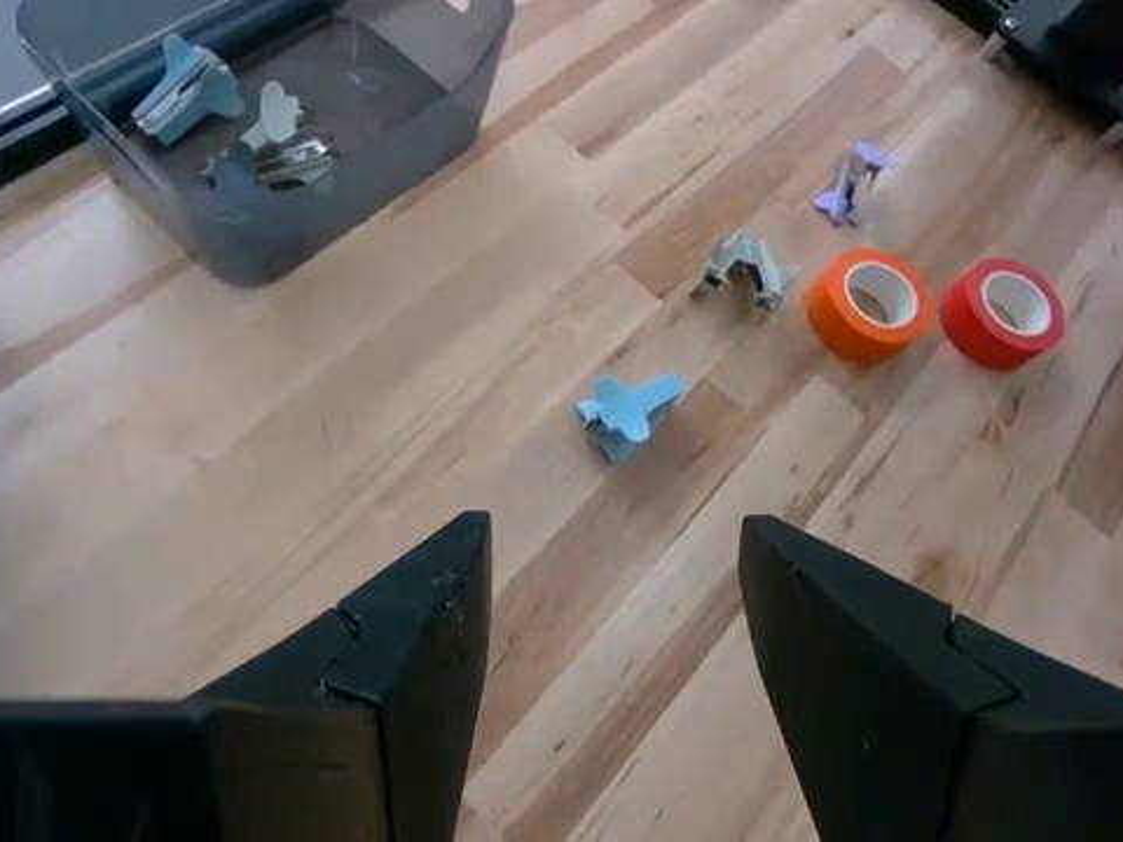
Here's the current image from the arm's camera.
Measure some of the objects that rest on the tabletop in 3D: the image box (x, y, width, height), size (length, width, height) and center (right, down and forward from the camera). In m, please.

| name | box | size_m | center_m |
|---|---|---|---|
| orange tape roll | [805, 248, 128, 117] | [0.065, 0.059, 0.026] | [0.170, -0.062, 0.431] |

